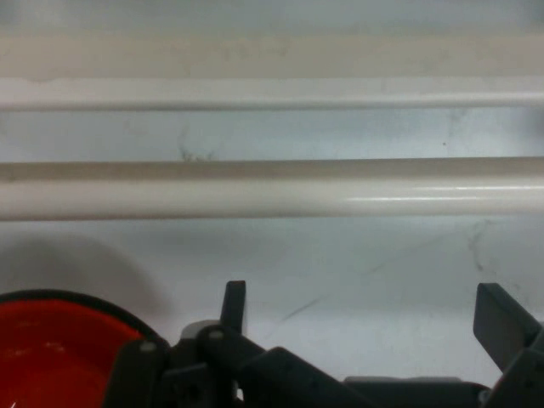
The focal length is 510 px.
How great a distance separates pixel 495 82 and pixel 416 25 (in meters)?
0.188

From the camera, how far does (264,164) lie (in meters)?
0.185

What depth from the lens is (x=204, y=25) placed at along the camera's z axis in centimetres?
32.3

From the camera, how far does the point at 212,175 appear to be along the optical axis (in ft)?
0.601

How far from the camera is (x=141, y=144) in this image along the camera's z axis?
312mm

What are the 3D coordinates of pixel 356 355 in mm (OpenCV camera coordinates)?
(46, 84, 286)

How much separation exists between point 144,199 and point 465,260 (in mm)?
197

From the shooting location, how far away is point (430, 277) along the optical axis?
0.295m

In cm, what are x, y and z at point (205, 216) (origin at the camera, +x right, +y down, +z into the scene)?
(-2.5, 0.5, 18.7)

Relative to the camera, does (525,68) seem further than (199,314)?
No

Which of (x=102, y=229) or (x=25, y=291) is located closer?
(x=25, y=291)

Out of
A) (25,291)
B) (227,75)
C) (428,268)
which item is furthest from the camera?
(428,268)

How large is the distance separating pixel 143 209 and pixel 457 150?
0.677ft

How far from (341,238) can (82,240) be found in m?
0.148

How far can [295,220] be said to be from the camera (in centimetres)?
30.1

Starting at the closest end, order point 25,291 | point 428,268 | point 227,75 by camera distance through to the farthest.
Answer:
point 227,75
point 25,291
point 428,268

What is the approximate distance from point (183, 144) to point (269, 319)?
116 mm

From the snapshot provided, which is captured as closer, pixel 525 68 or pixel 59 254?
pixel 525 68

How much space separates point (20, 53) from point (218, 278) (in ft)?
0.547

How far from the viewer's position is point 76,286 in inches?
11.45

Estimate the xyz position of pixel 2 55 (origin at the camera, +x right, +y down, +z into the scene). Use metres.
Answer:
(-0.083, -0.046, 0.160)

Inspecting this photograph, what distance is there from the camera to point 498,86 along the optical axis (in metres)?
0.153

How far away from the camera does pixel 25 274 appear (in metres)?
0.291
